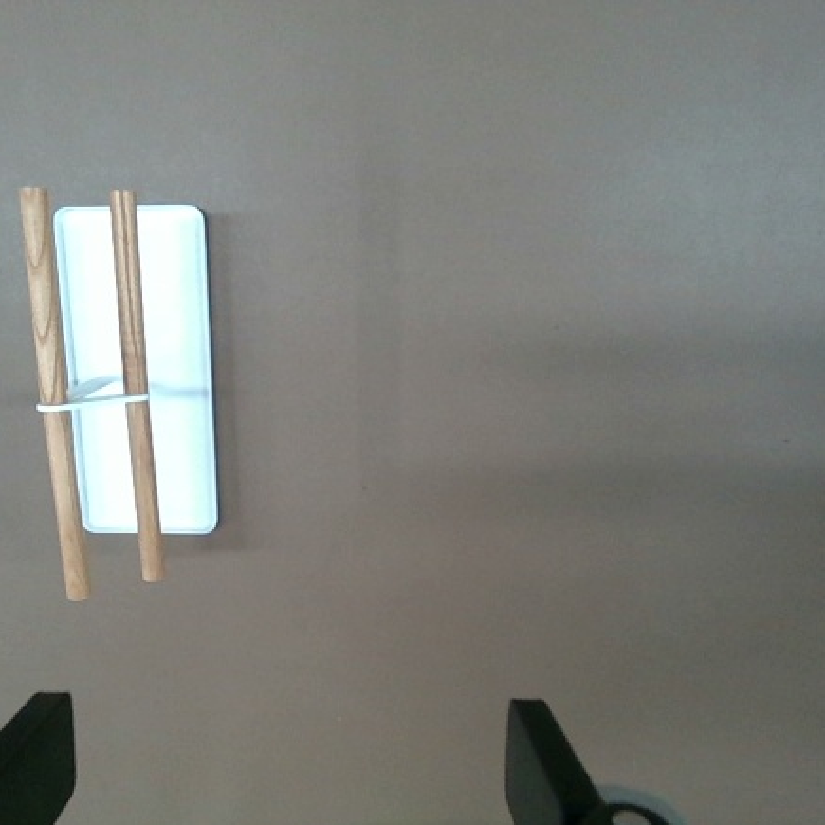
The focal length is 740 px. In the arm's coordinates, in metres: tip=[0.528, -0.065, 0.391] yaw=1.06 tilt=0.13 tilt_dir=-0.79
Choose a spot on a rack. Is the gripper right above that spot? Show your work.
Rack: at (173, 359)
Where the gripper would land: (342, 437)
Error right in the image ≈ -0.121 m
Error up in the image ≈ 0.061 m
Image right, in the arm's axes = (cos(yaw), sin(yaw)) = (cos(1.06), sin(1.06)) = (0.489, 0.872)
Image up, in the arm's axes = (-sin(yaw), cos(yaw)) = (-0.872, 0.489)
Move = error right * image right + error up * image up = -0.121 * (0.489, 0.872) + 0.061 * (-0.872, 0.489) = (-0.112, -0.076) m
New position = tip + move = (0.528, -0.065) + (-0.112, -0.076) = (0.416, -0.141) m
Length of the move = sqrt((-0.112)^2 + (-0.076)^2) = 0.135 m
Lined up (within 0.02 m)? 0.135 >= 0.02, so no
